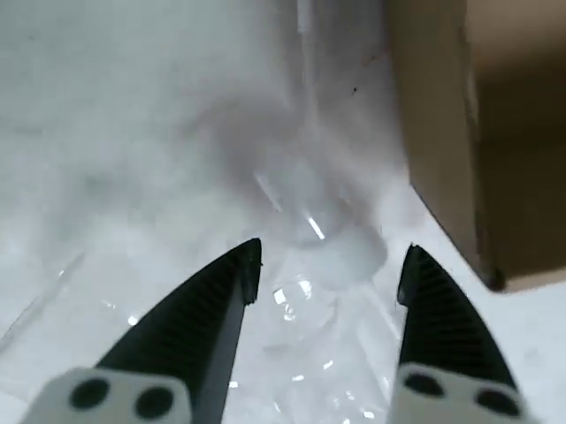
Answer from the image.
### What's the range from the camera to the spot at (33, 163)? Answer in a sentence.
From the lens, the spot at (33, 163) is about 130 millimeters away.

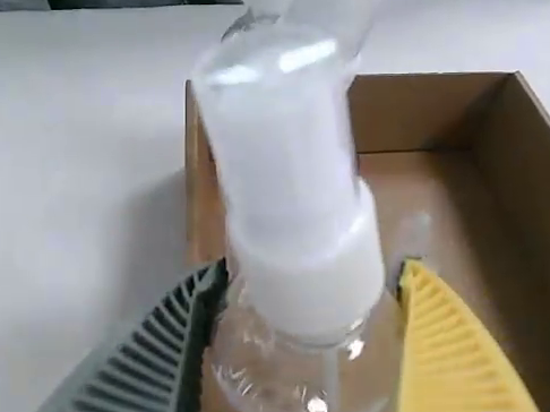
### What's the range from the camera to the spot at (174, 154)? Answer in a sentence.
From the lens, the spot at (174, 154) is about 302 millimeters away.

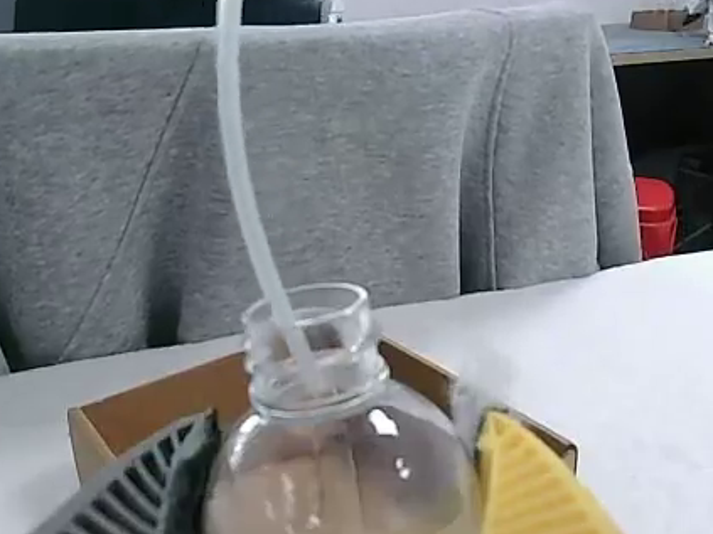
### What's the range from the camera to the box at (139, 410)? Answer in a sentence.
From the lens, the box at (139, 410) is about 354 millimeters away.

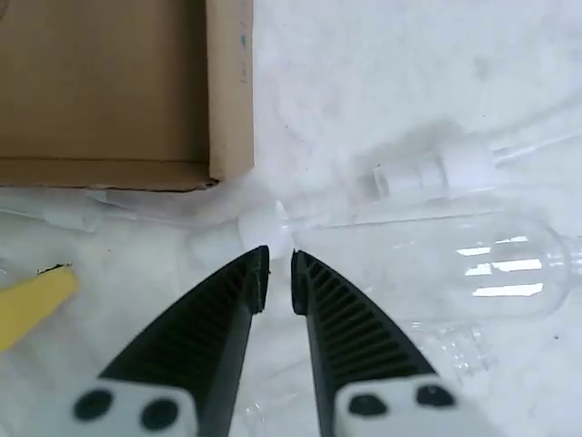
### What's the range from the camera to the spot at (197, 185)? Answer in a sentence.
From the lens, the spot at (197, 185) is about 132 millimeters away.

